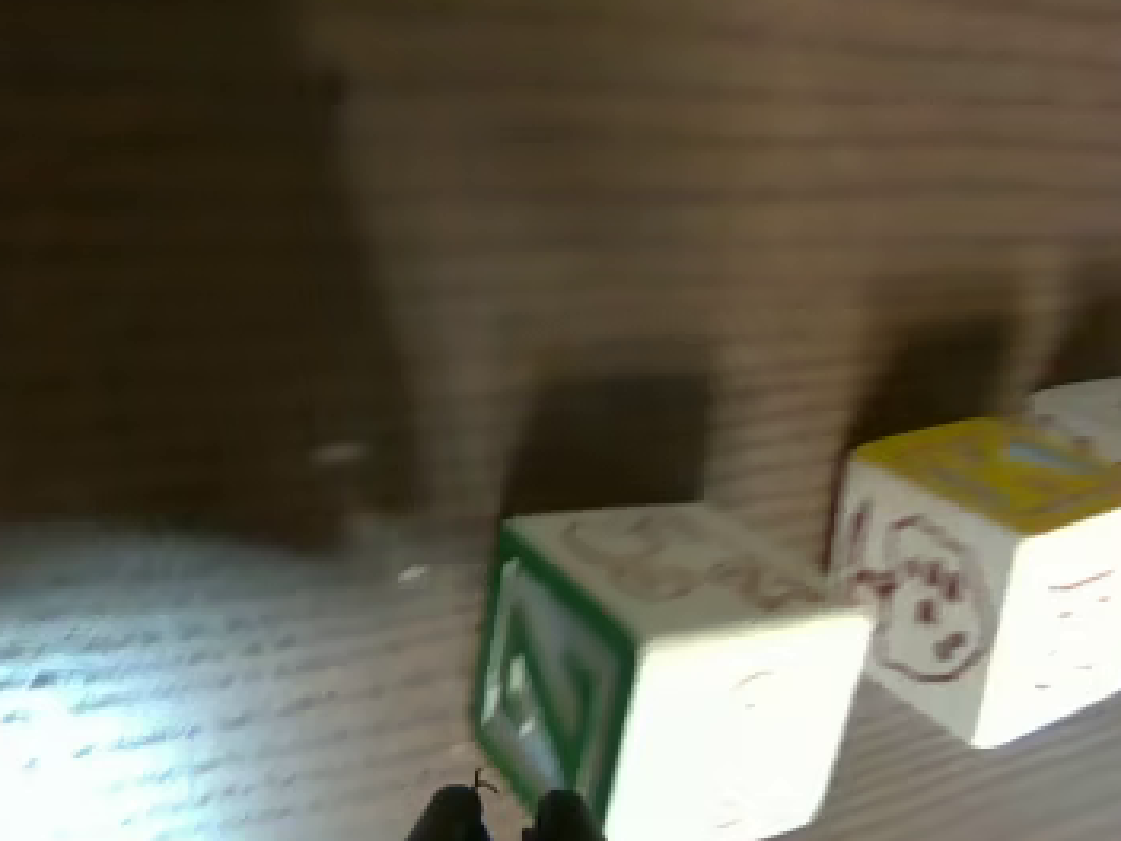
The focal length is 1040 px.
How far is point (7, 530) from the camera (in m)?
0.09
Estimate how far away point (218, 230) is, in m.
0.09
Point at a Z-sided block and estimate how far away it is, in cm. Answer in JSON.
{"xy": [673, 648], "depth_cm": 9.7}
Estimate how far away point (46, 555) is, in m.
0.10
